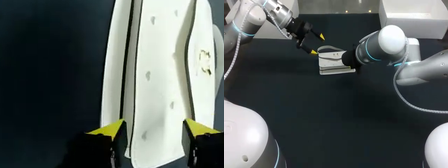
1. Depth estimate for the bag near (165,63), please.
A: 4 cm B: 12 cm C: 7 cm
B
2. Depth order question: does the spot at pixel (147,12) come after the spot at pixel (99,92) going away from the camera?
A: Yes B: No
B
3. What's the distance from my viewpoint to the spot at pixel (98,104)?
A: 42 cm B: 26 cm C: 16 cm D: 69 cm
C
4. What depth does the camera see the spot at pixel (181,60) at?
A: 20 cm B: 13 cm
B
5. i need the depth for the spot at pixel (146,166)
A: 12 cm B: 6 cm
A
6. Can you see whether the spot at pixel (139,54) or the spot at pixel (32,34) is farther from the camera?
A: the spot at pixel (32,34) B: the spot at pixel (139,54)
A
